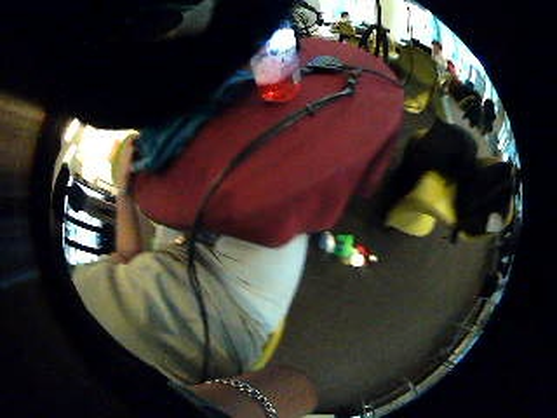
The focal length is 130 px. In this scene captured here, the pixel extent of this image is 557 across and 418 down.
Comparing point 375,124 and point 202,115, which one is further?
point 202,115

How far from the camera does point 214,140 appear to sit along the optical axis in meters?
0.18

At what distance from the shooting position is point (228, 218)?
0.15 m

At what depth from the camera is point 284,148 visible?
14.6 cm

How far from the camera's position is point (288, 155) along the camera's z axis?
5.64 inches

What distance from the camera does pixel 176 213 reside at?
0.17 meters

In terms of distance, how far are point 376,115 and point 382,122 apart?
0.01 meters

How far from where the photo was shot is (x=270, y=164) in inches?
5.73

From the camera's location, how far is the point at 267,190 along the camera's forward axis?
141 mm

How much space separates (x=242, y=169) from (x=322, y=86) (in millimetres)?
187

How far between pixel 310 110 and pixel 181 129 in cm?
22.0

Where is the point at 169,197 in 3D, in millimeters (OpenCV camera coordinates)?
(-191, -6, 178)

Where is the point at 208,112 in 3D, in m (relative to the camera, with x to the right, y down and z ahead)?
(-0.135, -0.162, 0.188)

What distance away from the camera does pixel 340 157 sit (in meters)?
0.13

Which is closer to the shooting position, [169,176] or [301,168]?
[301,168]

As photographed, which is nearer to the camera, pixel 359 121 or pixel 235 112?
pixel 359 121

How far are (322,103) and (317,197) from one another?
0.391 ft

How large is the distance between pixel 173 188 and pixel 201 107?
15.6 centimetres

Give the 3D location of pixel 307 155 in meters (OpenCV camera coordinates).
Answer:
(0.027, -0.050, 0.138)

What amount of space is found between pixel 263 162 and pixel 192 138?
16.0 cm

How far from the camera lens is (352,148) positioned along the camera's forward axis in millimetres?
130
